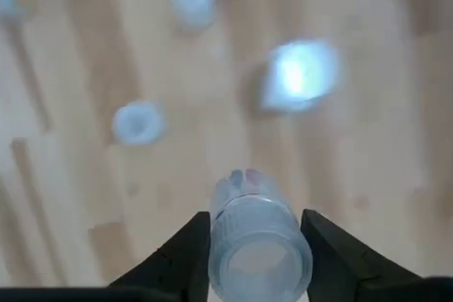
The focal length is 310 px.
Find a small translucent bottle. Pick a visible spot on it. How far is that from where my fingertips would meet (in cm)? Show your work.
Where the fingertips would meet: at (248, 225), depth ≈ 10.9 cm
Small translucent bottle: at (261, 258), depth ≈ 8.4 cm
Ahead = object depth - fingertip depth = 8.4 - 10.9 = -2.5 cm
Right of the fingertips ≈ 0.1 cm
Down from the fingertips ≈ 0.5 cm
Distance = sqrt(ahead^2 + right^2 + down^2) = sqrt((-2.5)^2 + 0.1^2 + 0.5^2) = 2.6 cm
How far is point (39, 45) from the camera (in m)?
0.273
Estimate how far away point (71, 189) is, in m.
0.296
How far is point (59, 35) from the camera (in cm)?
27.3
